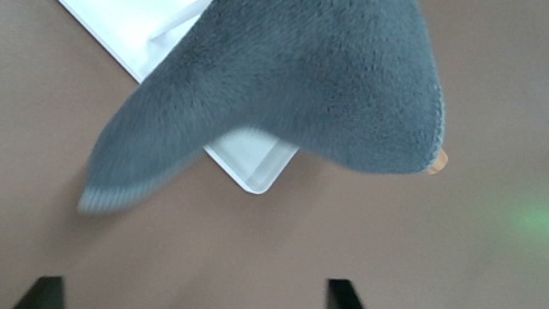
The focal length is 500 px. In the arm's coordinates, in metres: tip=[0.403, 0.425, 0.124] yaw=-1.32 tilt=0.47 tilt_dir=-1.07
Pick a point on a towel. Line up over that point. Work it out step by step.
Towel: at (330, 73)
Going straight down, the gripper lands at: (109, 221)
Error right in the picture ≈ 0.061 m
Error up in the picture ≈ 0.074 m
Picture right, in the arm's axes = (cos(yaw), sin(yaw)) = (cos(-1.32), sin(-1.32)) = (0.248, -0.969)
Picture up, in the arm's axes = (-sin(yaw), cos(yaw)) = (0.969, 0.248)
Move = error right · picture right + error up · picture up = 0.061 · (0.248, -0.969) + 0.074 · (0.969, 0.248) = (0.087, -0.041) m
Target = tip + move = (0.403, 0.425) + (0.087, -0.041) = (0.490, 0.384) m
Length of the move = √(0.087² + (-0.041)²) = 0.096 m
Lined up to begin with (within 0.02 m)? 0.096 ≥ 0.02, so no
